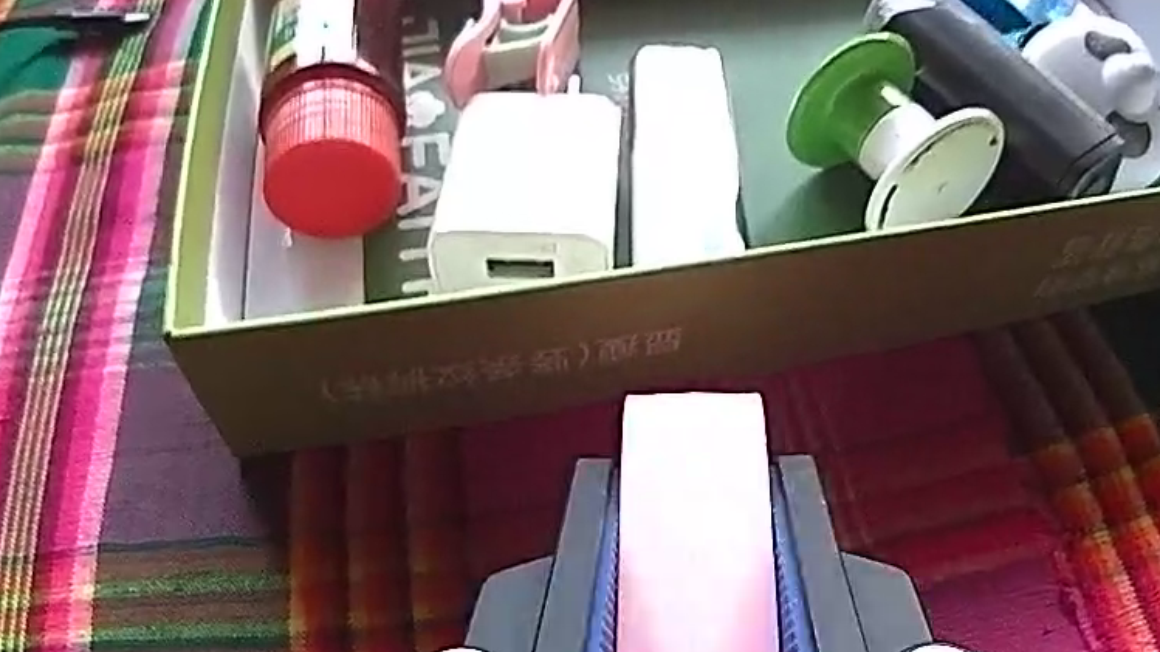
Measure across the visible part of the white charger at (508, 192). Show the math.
Actual size: about 3.2 cm
Edge pixels: (439, 192), (617, 192)
Size in pixels = 617 - 439 = 178 px
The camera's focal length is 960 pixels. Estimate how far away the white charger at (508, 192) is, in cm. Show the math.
Depth = focal length * actual size / size in pixels = 960 * 3.2 / 178 = 17.3 cm
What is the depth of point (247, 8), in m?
0.207
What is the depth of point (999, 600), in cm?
14.4
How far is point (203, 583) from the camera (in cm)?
13.6
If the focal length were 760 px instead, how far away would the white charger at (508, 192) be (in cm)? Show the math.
Depth = focal length * actual size / size in pixels = 760 * 3.2 / 178 = 13.7 cm
